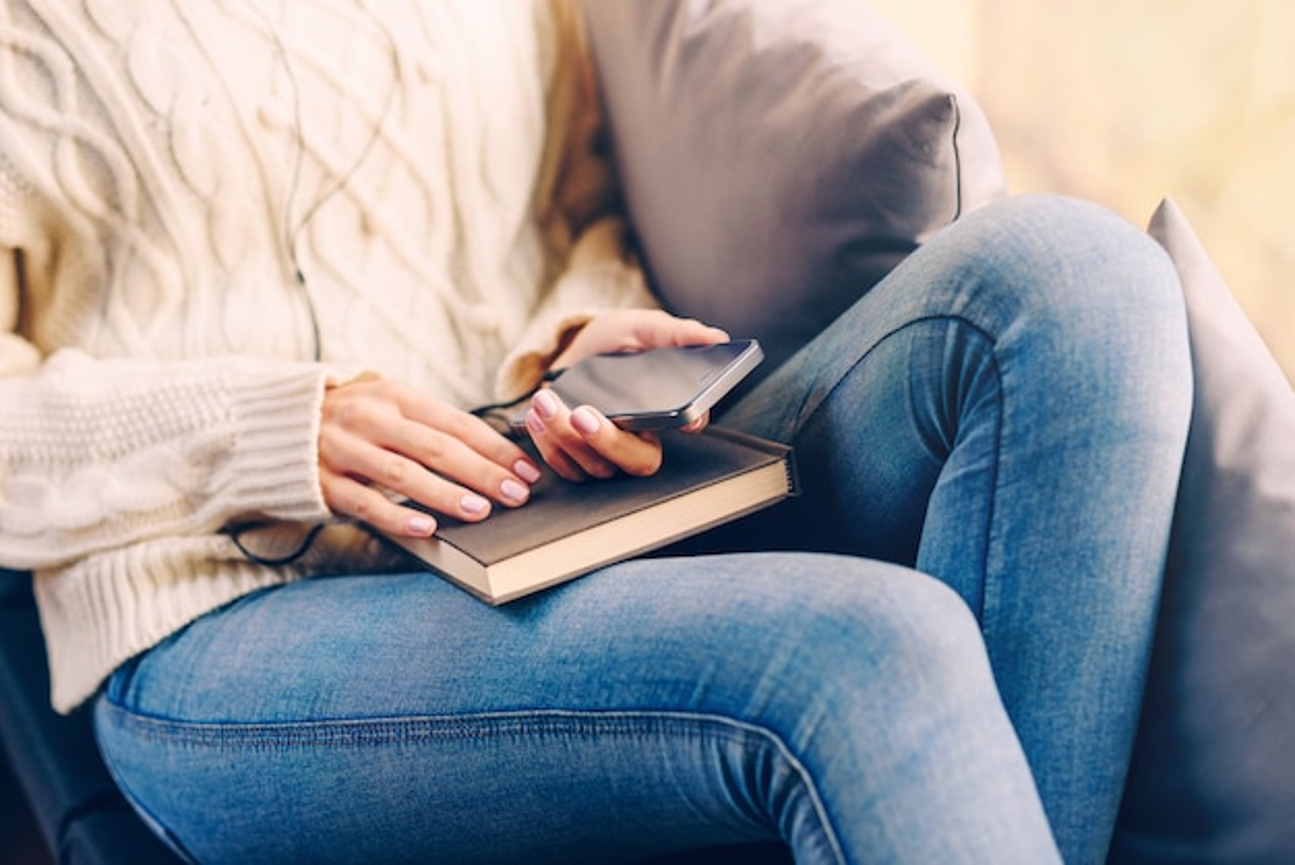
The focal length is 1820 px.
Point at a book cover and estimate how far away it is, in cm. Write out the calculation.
Location: (607, 514)
Opposite edges: (433, 568), (789, 460)
Size in the image = sqrt((789 - 433)^2 + (568 - 460)^2) = 372 px
True size: about 19.1 cm
Distance = focal length * true size / size in the image = 1820 * 19.1 / 372 = 93.4 cm
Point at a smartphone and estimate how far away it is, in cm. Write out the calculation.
Location: (656, 383)
Opposite edges: (514, 419), (762, 359)
Size in the image = sqrt((762 - 514)^2 + (419 - 359)^2) = 255 px
True size: about 13.6 cm
Distance = focal length * true size / size in the image = 1820 * 13.6 / 255 = 97.1 cm
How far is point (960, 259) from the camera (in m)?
0.925
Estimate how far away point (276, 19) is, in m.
1.117
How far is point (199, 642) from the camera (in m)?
0.994
